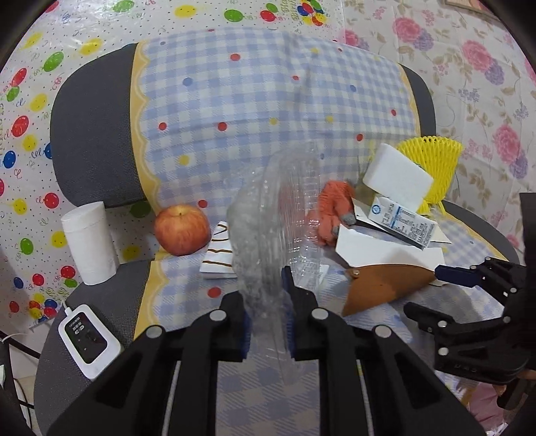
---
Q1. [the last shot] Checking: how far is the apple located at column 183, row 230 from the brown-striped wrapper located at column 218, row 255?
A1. 59 millimetres

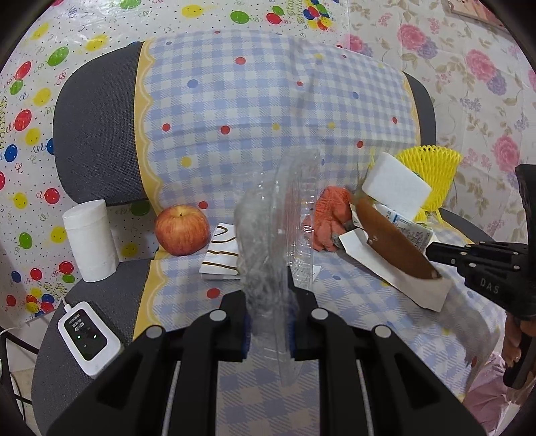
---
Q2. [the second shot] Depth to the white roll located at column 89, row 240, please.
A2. 199 millimetres

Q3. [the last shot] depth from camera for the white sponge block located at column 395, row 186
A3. 258 millimetres

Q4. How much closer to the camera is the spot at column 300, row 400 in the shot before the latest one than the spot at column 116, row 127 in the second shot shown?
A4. 100 millimetres

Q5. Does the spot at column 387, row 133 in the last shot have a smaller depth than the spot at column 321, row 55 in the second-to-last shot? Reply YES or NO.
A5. NO

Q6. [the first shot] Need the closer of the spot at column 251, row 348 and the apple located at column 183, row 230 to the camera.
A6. the spot at column 251, row 348

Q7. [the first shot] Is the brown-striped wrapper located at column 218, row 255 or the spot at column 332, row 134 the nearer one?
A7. the brown-striped wrapper located at column 218, row 255

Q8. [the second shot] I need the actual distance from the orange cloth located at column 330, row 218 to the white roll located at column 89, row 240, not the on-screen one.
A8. 364 millimetres

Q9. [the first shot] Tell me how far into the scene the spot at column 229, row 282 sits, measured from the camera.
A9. 226 millimetres

